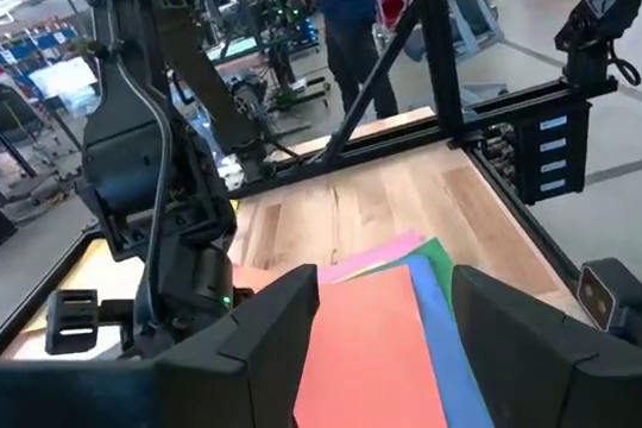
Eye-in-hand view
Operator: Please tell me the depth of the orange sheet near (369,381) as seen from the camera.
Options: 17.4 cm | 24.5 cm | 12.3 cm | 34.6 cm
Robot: 34.6 cm
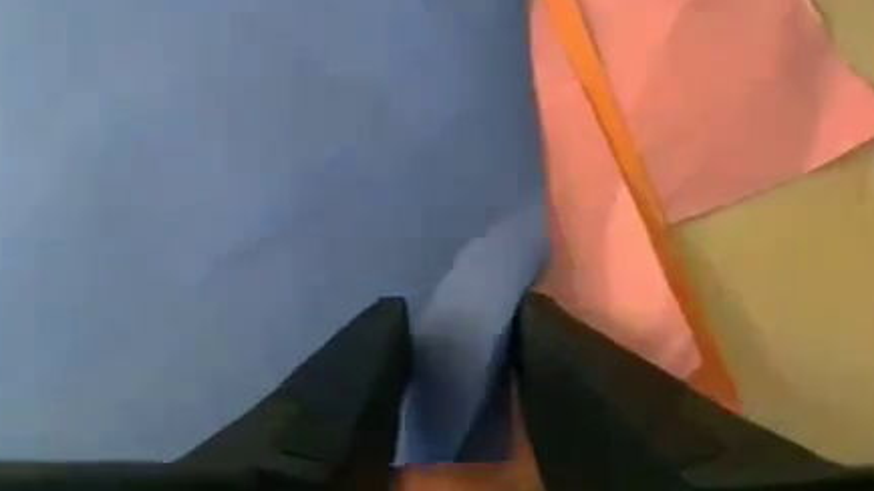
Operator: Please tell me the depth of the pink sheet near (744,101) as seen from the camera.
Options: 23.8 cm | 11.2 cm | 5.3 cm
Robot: 11.2 cm
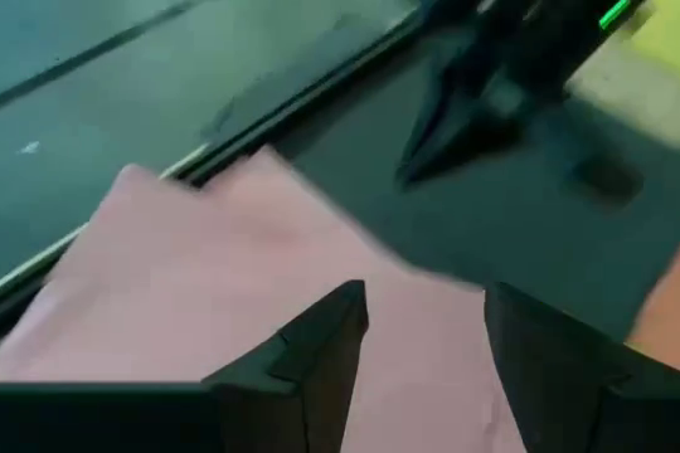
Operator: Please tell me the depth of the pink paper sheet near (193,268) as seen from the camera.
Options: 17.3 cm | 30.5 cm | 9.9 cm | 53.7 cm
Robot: 30.5 cm
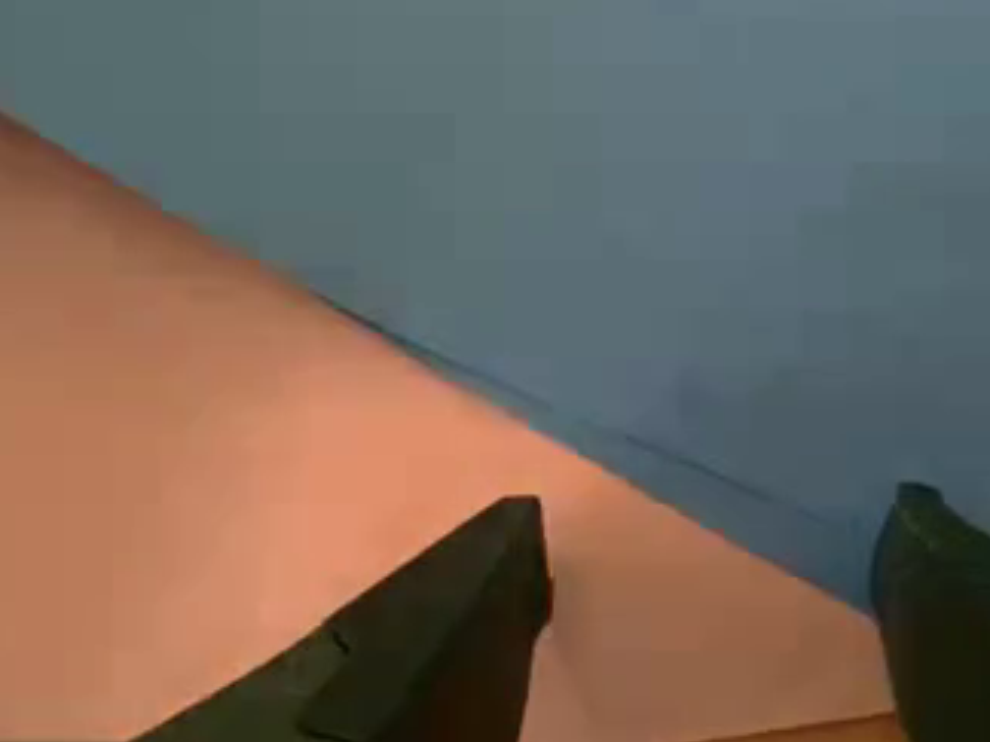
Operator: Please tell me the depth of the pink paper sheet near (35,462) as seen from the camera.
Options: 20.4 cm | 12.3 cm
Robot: 12.3 cm
